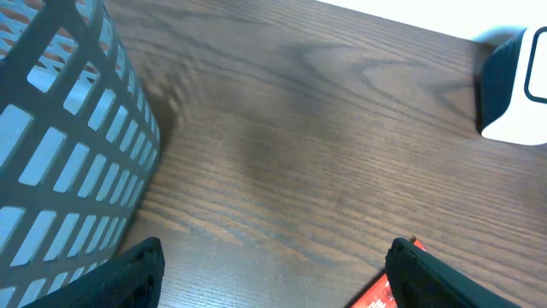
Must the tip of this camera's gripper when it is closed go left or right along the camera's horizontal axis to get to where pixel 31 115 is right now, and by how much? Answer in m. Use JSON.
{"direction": "left", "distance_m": 0.098}

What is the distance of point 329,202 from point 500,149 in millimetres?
246

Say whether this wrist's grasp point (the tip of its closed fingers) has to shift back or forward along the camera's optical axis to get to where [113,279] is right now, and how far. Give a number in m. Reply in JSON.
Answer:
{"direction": "back", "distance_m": 0.029}

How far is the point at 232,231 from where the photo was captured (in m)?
0.302

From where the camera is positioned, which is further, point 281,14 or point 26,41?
point 281,14

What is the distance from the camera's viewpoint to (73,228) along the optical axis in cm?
16.5

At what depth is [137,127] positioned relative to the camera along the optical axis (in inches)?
8.37

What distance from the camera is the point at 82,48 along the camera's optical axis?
0.126 metres

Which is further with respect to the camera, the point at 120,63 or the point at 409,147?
the point at 409,147

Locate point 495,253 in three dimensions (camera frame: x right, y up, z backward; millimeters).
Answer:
(257, -116, -322)

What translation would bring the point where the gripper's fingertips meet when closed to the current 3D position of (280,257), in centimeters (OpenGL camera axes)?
(0.6, -7.7, -20.4)

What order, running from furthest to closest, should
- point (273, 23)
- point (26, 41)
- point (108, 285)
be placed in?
point (273, 23) → point (26, 41) → point (108, 285)

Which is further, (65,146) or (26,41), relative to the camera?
(65,146)

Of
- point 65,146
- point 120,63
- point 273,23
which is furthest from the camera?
point 273,23

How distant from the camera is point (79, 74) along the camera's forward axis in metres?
0.138

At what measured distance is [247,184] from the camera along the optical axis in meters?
0.318

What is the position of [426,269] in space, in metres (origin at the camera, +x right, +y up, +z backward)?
(0.040, -0.030, -0.073)

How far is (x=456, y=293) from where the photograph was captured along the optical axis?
0.061 meters

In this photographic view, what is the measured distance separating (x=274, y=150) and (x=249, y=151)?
31 mm

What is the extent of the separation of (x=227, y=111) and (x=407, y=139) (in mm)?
230

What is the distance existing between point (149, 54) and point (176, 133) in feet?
0.383

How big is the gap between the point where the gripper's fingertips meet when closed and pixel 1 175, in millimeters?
108

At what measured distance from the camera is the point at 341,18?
402 millimetres

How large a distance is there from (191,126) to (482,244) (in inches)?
14.66

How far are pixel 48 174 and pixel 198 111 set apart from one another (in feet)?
0.717

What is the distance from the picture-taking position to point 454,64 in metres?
0.396

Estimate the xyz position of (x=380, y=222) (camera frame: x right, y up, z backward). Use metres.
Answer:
(0.121, -0.079, -0.320)
